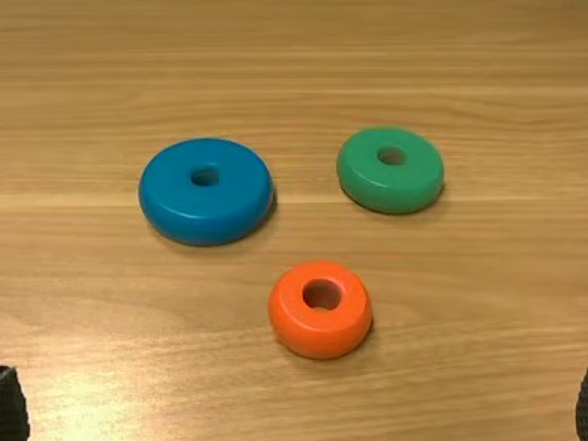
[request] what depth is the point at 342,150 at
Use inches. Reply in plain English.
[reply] Along the camera's viewing axis, the point at 342,150 is 12.6 inches out.
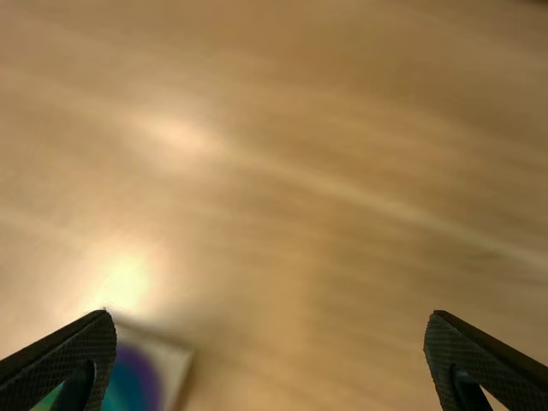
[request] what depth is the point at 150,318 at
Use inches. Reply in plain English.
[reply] Along the camera's viewing axis, the point at 150,318 is 10.0 inches out.
